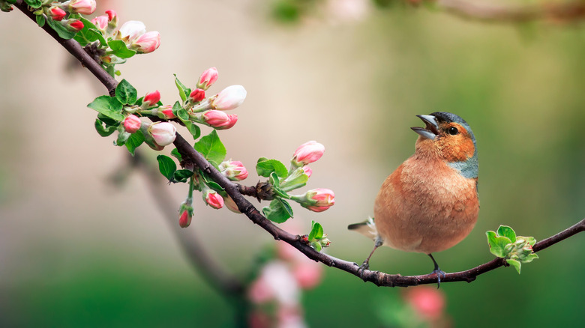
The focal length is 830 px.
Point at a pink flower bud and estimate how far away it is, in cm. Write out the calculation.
Position in the image: (229, 98)
Edges: (211, 105), (245, 90)
Span in the image = √((245 − 211)² + (105 − 90)²) = 37 px
Real span ≈ 2.1 cm
Depth = focal length × real span / span in the image = 830 × 2.1 / 37 = 47.1 cm
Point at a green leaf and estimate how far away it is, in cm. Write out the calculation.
Position in the image: (108, 107)
Edges: (94, 100), (123, 115)
Span in the image = √((123 − 94)² + (115 − 100)²) = 33 px
Real span ≈ 1.8 cm
Depth = focal length × real span / span in the image = 830 × 1.8 / 33 = 45.3 cm
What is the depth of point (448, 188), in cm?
56.8
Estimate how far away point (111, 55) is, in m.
0.476
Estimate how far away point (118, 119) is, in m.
0.451
